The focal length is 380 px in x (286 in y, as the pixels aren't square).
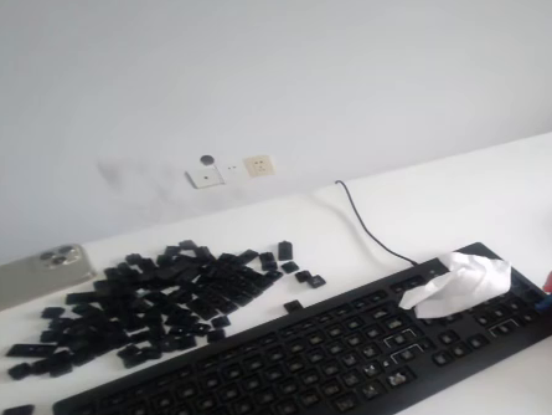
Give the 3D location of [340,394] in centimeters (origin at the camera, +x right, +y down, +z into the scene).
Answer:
(4.5, 19.1, 26.8)

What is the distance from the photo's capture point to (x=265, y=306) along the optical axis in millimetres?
388

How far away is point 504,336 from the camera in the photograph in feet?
0.91

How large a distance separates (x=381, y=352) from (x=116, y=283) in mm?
302

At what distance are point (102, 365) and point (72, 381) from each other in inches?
1.08

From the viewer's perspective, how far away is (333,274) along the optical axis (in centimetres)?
40.0

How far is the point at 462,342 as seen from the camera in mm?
283

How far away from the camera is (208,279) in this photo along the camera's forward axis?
0.43m

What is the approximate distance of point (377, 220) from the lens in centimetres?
46.4

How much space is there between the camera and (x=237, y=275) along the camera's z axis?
42.9cm

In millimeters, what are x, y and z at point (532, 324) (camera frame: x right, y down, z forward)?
(225, 131, 280)

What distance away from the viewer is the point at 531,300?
0.30 m

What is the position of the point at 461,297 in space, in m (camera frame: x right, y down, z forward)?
(0.155, 0.096, 0.292)

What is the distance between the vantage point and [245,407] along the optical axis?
0.922ft
